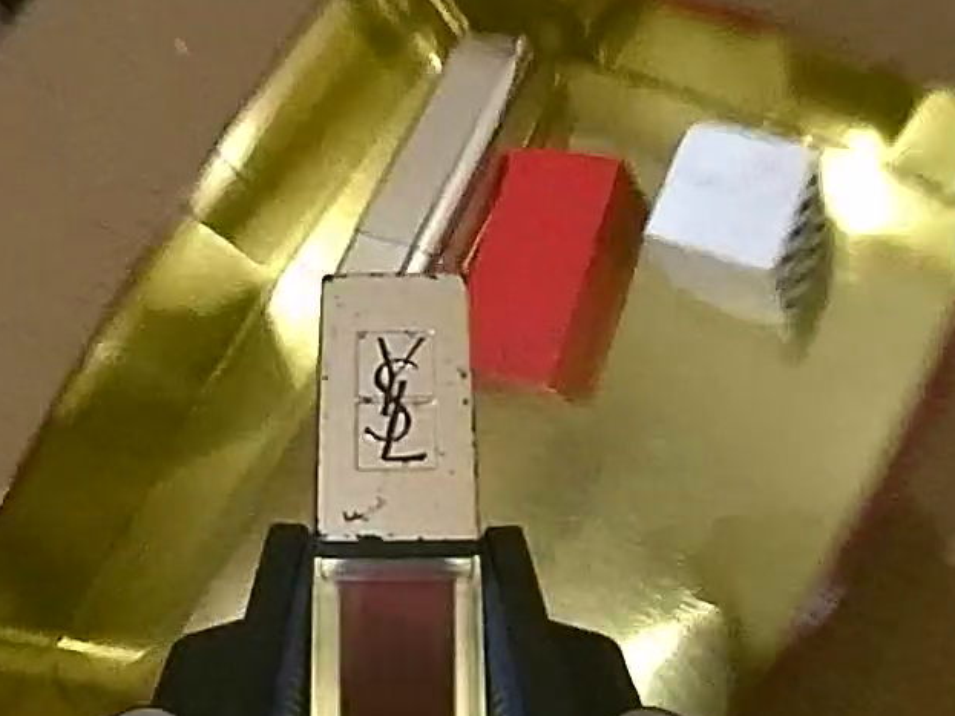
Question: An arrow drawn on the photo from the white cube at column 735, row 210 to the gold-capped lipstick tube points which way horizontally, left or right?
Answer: left

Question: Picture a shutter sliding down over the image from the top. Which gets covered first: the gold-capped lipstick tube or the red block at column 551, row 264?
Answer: the red block

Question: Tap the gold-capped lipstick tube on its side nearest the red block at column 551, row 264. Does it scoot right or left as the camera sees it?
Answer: left

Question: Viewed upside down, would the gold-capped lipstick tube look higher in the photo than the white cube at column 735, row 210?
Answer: yes

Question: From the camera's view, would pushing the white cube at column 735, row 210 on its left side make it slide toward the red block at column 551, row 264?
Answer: no

